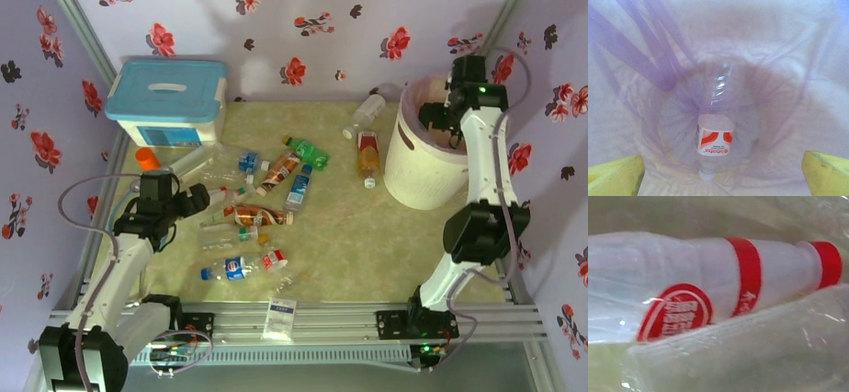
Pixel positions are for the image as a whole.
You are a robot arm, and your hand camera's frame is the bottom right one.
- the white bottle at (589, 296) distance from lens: 17 centimetres
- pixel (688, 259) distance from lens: 18 centimetres
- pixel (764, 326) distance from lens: 18 centimetres
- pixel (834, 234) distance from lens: 25 centimetres
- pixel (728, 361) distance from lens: 16 centimetres
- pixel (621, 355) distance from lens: 22 centimetres
